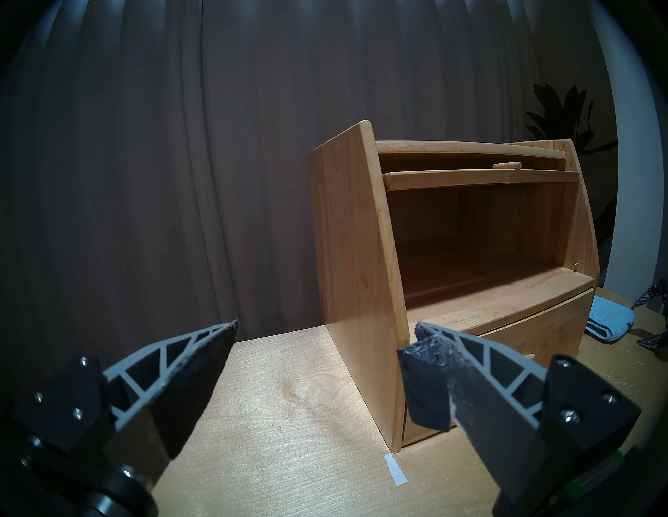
Guess how far the spot at 420,26 is from the lens. Roughly is fine. Write numbers in words. Answer: One hundred centimetres.
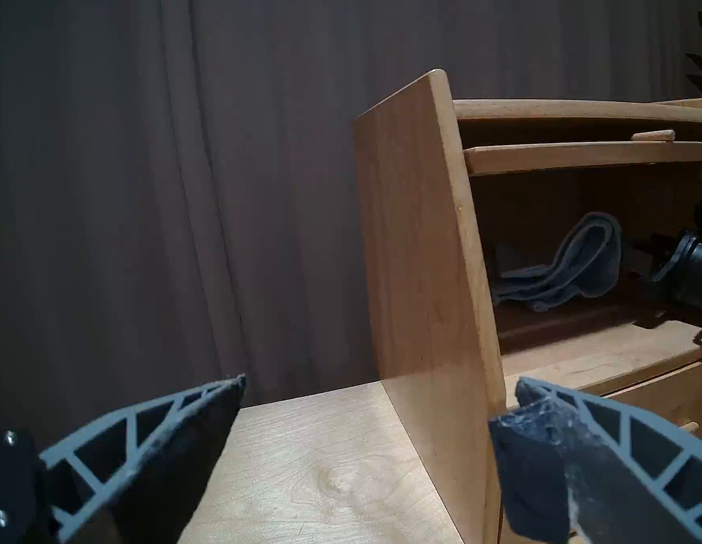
Guess how far the compartment floor at pixel 584,351 is from the lens. Roughly is fine. Write numbers in words. Answer: Thirty-two centimetres.
